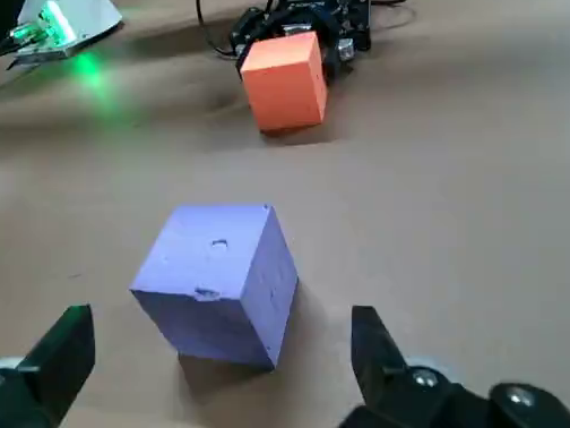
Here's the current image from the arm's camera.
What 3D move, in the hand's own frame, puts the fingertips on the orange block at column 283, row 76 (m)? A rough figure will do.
0.04 metres right, 0.10 metres up, 0.22 metres forward

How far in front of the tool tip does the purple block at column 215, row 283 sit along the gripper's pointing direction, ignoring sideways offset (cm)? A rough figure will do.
around 4 centimetres

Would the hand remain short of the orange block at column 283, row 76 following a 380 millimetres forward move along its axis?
no

